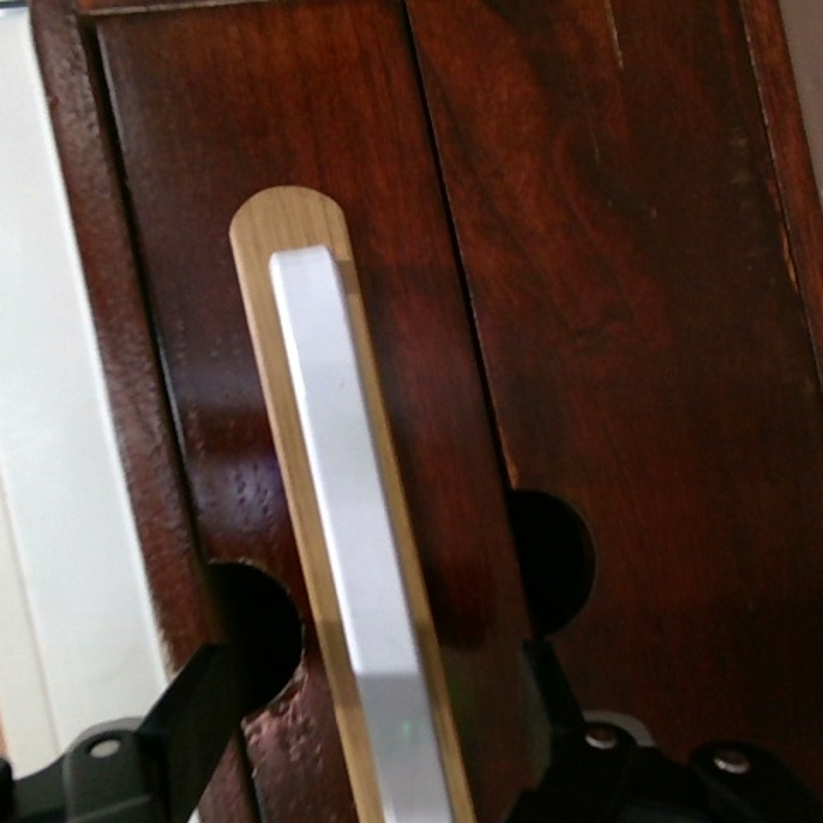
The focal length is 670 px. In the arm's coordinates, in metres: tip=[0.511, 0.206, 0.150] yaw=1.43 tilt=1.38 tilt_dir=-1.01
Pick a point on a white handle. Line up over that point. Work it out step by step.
White handle: pixel (350, 585)
Going straight down, the gripper lands at: (717, 543)
Gap right in the picture: about 0.002 m
Gap up in the picture: about 0.031 m, ignoring height (the point only appears below the landing spot because of the viewpoint)
Picture right, in the arm's axes = (cos(yaw), sin(yaw)) = (cos(1.43), sin(1.43)) = (0.140, 0.990)
Picture up, in the arm's axes = (-sin(yaw), cos(yaw)) = (-0.990, 0.140)
Move = gap right * picture right + gap up * picture up = 0.002 * (0.140, 0.990) + 0.031 * (-0.990, 0.140) = (-0.030, 0.006) m
Target = tip + move = (0.511, 0.206) + (-0.030, 0.006) = (0.481, 0.212) m
Length of the move = sqrt((-0.030)^2 + 0.006^2) = 0.031 m
Lined up before moving (within 0.02 m)? 0.031 >= 0.02, so no
